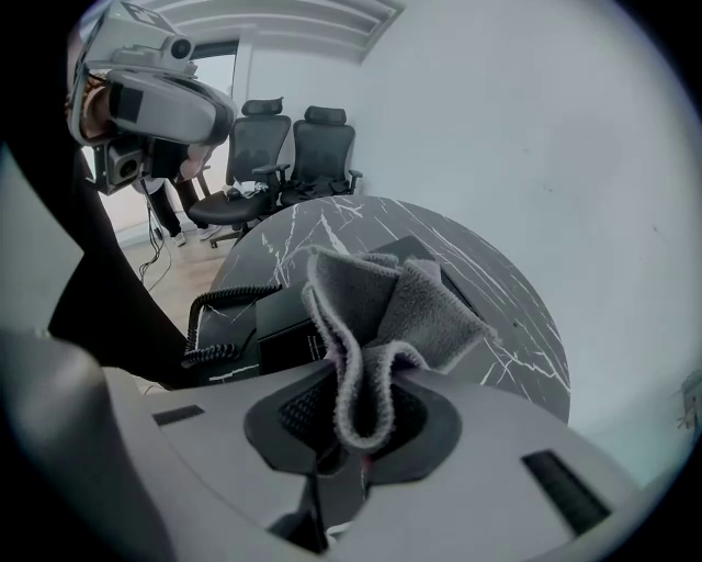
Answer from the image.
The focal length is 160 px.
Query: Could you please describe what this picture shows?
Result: A gripper holds a grey cloth above a dark table with white veining, with two black office chairs and another handheld device visible in the background of a white-walled room.
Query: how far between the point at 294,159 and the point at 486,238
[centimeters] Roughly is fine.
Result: About 152 centimetres.
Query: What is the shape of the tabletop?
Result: The tabletop appears to be rounded.
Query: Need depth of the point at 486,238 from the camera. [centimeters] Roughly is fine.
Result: About 54 centimetres.
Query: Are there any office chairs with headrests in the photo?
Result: Yes, there are office chairs with headrests in the photo.
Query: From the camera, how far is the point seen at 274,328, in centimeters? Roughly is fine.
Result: About 14 centimetres.
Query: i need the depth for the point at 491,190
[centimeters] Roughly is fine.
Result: About 48 centimetres.
